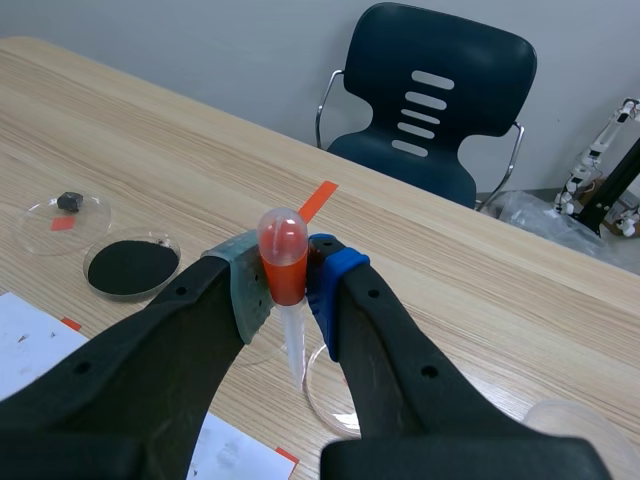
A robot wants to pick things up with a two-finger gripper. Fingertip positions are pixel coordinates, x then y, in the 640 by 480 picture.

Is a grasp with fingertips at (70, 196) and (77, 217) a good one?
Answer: Yes

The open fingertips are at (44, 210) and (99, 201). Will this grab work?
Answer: Yes

